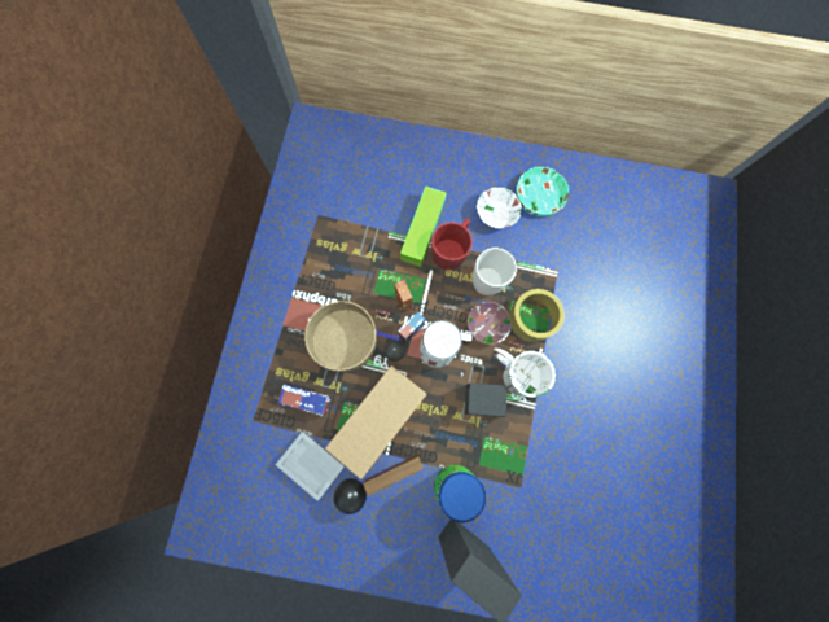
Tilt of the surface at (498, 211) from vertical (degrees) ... 90 degrees
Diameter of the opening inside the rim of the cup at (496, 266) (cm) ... 7.0 cm
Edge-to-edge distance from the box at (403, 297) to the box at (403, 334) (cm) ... 2.3 cm
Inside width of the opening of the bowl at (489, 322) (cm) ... 7.8 cm
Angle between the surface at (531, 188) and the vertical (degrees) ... 90 degrees
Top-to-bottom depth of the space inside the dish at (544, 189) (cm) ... 2.1 cm
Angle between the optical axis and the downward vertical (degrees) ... 14 degrees
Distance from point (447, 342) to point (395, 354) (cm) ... 12.1 cm
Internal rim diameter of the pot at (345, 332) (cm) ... 12.2 cm
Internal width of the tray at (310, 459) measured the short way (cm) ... 5.6 cm
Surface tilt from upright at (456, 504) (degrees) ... 90 degrees
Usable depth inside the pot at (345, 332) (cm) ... 5.3 cm
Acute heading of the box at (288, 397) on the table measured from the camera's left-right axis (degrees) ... 15 degrees
